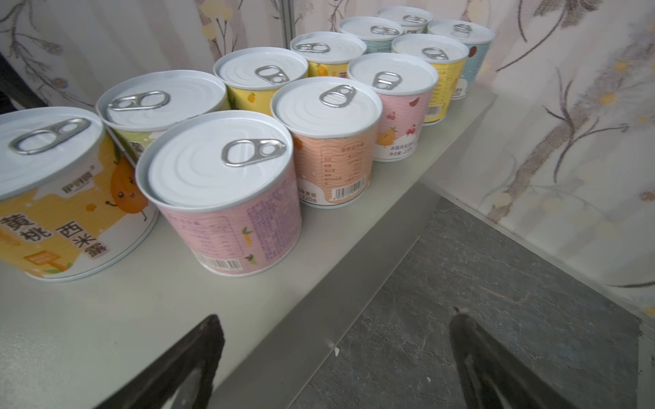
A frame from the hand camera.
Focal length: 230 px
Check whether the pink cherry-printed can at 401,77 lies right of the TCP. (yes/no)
yes

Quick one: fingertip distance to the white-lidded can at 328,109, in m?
approximately 0.122 metres

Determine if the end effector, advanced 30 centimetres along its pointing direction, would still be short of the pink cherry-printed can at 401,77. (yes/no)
no

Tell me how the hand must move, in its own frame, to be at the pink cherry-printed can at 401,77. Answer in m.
0.056 metres right, 0.084 metres up, 0.149 metres forward

